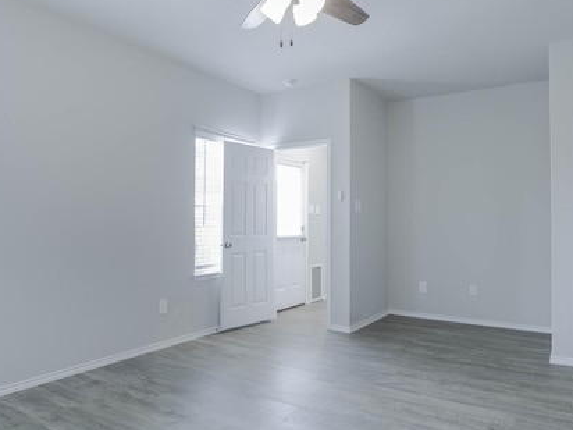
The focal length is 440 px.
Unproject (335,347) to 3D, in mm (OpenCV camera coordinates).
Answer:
(465, 1222, 4053)

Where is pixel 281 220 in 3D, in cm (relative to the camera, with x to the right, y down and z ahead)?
(-5, 7, 598)

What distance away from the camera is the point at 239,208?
4826mm

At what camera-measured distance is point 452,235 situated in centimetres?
501

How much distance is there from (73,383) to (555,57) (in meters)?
4.52

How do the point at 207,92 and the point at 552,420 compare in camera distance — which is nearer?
the point at 552,420

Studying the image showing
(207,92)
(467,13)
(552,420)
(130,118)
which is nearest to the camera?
(552,420)

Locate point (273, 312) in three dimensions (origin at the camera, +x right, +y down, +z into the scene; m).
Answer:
(-0.14, 1.14, 5.19)

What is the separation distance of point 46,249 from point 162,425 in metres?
1.55

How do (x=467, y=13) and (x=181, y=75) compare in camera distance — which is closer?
(x=467, y=13)

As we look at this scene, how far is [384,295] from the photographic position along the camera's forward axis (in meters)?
5.35

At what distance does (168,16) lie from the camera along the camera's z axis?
3.28m

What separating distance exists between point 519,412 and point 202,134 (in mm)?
3622

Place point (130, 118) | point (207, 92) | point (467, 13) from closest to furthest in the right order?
point (467, 13) < point (130, 118) < point (207, 92)

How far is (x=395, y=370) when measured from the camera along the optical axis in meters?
3.40

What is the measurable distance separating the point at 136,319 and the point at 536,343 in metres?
3.70

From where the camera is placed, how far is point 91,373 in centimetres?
347

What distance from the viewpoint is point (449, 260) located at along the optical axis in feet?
16.5

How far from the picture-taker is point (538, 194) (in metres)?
4.48

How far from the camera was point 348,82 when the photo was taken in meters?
4.59

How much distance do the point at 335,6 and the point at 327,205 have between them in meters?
2.50

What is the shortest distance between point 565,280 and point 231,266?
3.12m

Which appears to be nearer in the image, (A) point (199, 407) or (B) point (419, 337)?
(A) point (199, 407)
